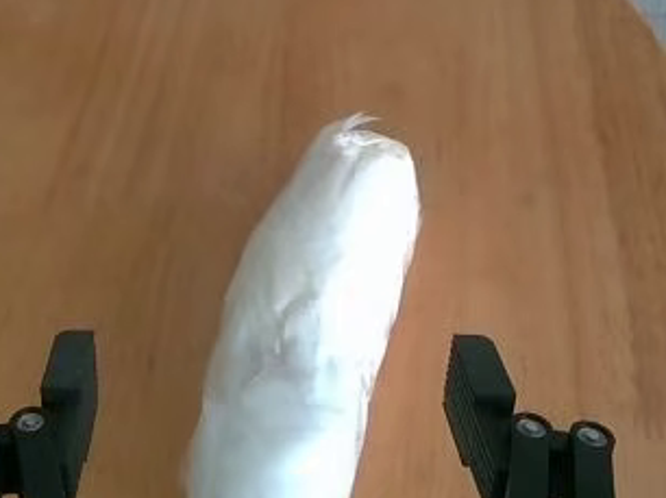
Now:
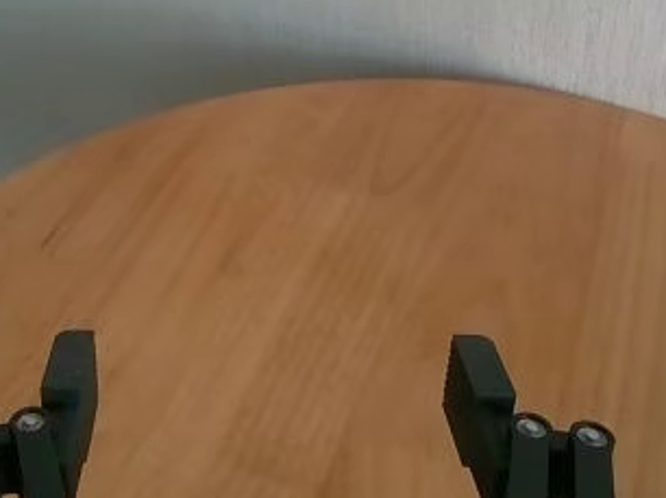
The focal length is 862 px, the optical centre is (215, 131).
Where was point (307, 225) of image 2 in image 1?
out of view
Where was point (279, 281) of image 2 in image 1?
out of view
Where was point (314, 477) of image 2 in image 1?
out of view
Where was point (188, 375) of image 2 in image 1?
out of view
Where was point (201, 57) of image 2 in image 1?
out of view
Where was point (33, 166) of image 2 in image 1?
out of view
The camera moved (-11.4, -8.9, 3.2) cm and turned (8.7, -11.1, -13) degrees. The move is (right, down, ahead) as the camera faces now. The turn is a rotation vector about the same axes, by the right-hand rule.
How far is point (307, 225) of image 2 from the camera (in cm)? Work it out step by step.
Match in image 1: out of view, so can't triangulate
Depth ≈ 44.9 cm
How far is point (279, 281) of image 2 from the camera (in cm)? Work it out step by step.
Match in image 1: out of view, so can't triangulate
Depth ≈ 42.2 cm
